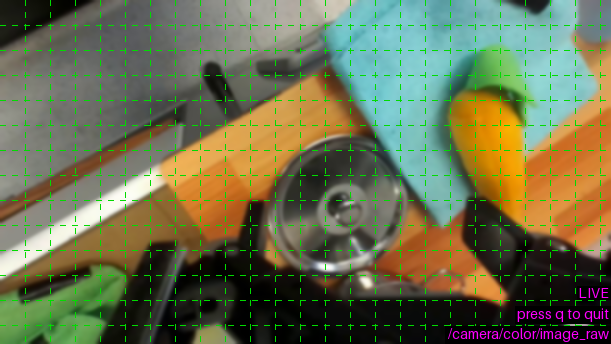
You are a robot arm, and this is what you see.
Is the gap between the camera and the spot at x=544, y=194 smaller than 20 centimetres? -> No
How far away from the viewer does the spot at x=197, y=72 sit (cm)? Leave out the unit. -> 74.5
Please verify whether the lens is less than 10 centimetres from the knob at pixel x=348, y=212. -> No
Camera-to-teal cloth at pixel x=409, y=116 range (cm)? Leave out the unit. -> 23.1
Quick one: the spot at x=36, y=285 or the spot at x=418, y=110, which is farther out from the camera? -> spot at x=36, y=285
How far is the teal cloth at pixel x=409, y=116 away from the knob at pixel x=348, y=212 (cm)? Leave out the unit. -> 7.3
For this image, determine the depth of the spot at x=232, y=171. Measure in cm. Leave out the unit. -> 22.0
